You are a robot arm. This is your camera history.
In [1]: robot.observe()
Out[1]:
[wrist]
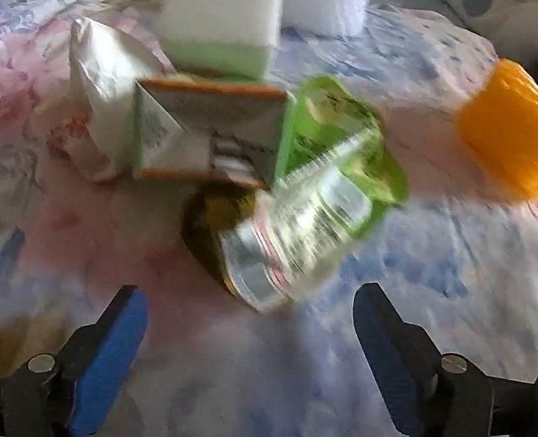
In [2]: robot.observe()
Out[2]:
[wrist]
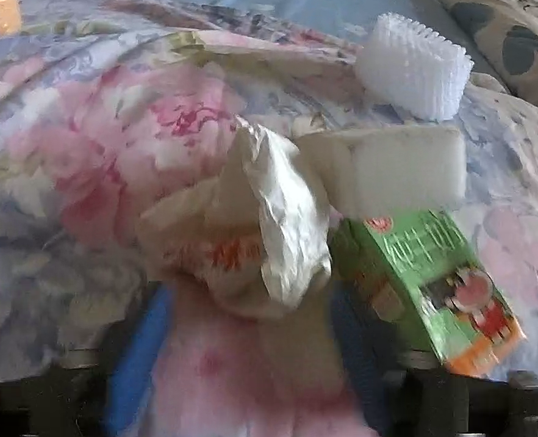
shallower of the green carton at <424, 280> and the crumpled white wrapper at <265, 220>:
the crumpled white wrapper
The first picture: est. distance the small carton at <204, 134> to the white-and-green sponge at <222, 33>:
5.4 centimeters
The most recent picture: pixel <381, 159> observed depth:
12.2 centimeters
